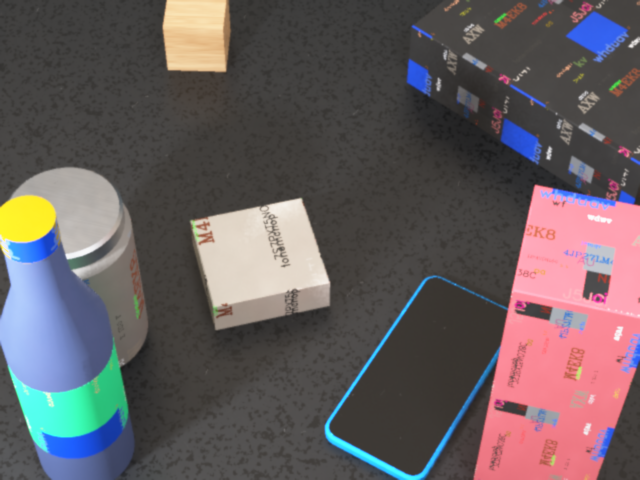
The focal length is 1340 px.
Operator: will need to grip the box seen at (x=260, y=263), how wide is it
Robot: 8.1cm
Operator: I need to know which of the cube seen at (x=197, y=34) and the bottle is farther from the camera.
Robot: the cube
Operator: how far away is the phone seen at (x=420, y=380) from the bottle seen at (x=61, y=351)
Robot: 25.7cm
